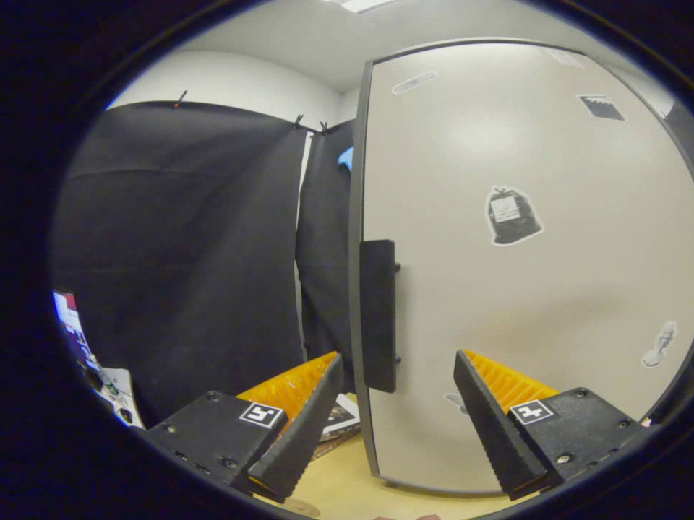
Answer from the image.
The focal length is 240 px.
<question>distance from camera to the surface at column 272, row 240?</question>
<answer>~32.6 inches</answer>
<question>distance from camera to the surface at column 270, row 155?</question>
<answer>~33.8 inches</answer>
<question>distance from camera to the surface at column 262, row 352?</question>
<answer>~29.9 inches</answer>
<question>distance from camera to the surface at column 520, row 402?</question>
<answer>~2.3 inches</answer>
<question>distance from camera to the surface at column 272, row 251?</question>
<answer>~32.8 inches</answer>
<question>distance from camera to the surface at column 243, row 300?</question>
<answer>~29.6 inches</answer>
